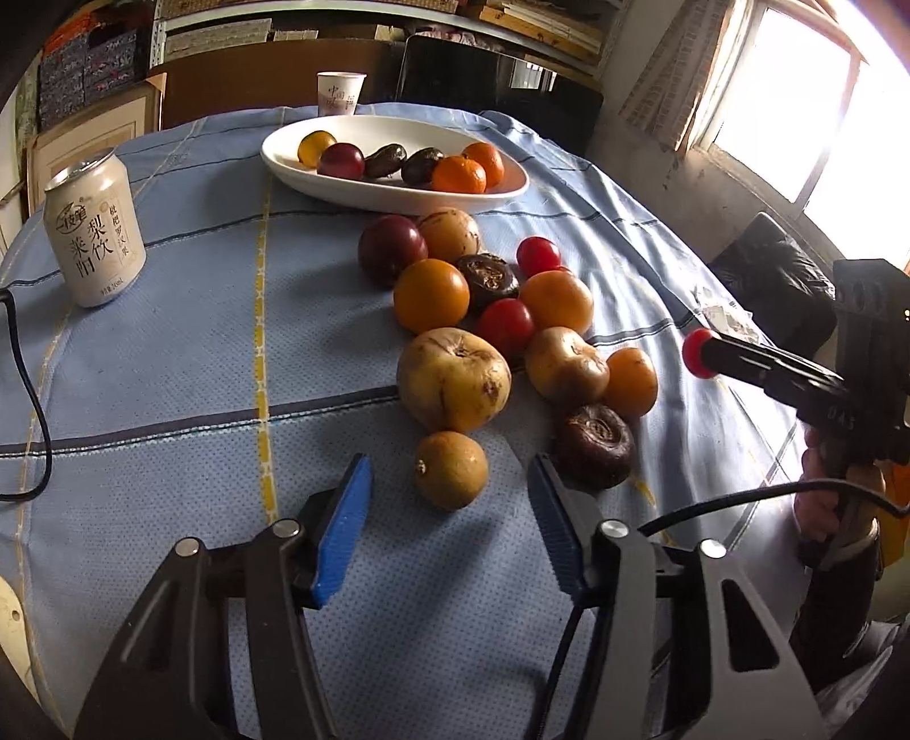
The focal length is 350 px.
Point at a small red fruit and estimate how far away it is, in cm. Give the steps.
Position in the image: (507, 325)
Edges: (486, 307), (529, 341)
Span in the image = sqrt((529 - 486)**2 + (341 - 307)**2) = 55 px
Actual span ~ 2.7 cm
Depth = focal length * actual span / span in the image = 350 * 2.7 / 55 = 17.2 cm
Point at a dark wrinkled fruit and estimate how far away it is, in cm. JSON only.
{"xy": [592, 445], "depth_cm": 13.8}
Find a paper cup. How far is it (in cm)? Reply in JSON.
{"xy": [336, 88], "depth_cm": 34.6}
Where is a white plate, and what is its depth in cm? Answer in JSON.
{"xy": [368, 132], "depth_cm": 33.6}
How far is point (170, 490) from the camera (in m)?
0.099
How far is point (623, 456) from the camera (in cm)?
13.9
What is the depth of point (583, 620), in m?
0.100
